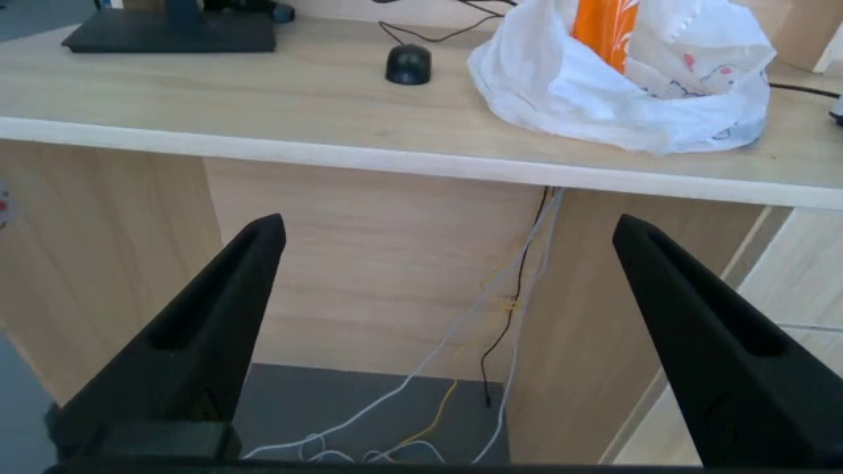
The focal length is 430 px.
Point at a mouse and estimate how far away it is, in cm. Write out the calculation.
Pixel: (408, 61)
Endpoints: (386, 65), (431, 65)
Span in pixels = 431 - 386 = 45 px
Real span ≈ 4.9 cm
Distance from the camera = focal length · real span / span in pixels = 430 · 4.9 / 45 = 46.8 cm
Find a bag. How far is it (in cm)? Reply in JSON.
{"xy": [694, 71], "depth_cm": 46.9}
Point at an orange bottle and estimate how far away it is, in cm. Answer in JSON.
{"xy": [603, 25], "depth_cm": 40.4}
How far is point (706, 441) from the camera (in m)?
0.088
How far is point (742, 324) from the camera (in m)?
0.090
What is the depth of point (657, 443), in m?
0.559
